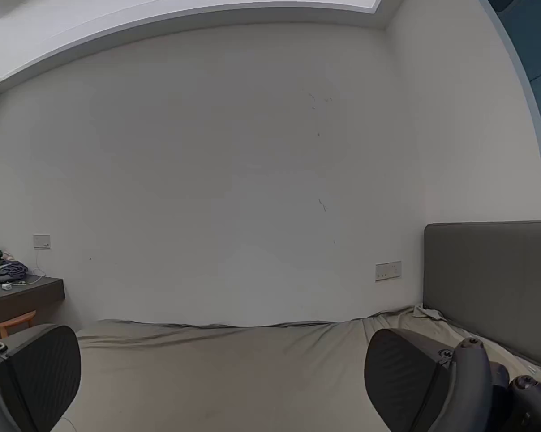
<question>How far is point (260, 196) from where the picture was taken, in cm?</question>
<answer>I'd estimate 135.0 cm.</answer>
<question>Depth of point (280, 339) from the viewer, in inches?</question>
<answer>I'd estimate 45.6 in.</answer>
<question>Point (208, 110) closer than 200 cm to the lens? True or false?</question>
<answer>true</answer>
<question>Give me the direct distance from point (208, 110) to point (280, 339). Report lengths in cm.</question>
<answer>Roughly 128.9 cm.</answer>
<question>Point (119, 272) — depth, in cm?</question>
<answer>Approximately 128.6 cm.</answer>
